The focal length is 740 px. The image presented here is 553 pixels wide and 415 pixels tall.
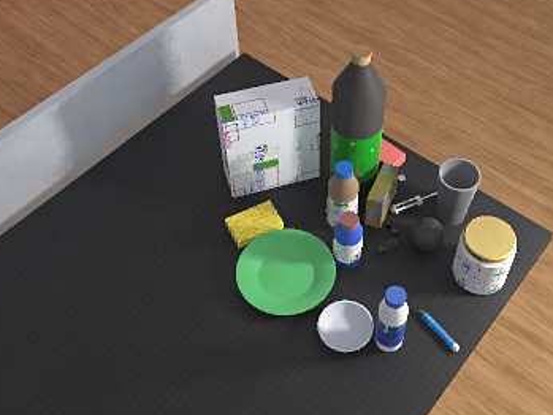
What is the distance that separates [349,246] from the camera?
46.79 inches

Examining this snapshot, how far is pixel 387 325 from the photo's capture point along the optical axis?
1086 mm

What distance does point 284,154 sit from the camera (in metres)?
1.282

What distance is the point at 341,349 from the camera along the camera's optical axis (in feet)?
3.756

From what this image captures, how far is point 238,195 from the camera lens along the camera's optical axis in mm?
1338

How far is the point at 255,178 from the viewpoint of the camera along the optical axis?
1.313m

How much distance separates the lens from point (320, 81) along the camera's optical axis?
2.486 metres

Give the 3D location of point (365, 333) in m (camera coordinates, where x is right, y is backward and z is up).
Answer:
(0.140, -1.162, -0.196)

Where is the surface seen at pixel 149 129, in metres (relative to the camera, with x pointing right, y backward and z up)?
(-0.241, -1.447, 0.152)

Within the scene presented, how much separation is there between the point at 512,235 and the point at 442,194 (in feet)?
0.461

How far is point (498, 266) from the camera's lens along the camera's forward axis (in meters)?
1.127

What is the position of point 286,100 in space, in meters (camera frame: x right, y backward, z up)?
(0.016, -1.207, 0.175)

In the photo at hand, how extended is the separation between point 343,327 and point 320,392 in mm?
109

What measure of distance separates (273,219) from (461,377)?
841mm

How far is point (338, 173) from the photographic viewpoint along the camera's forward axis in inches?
46.10
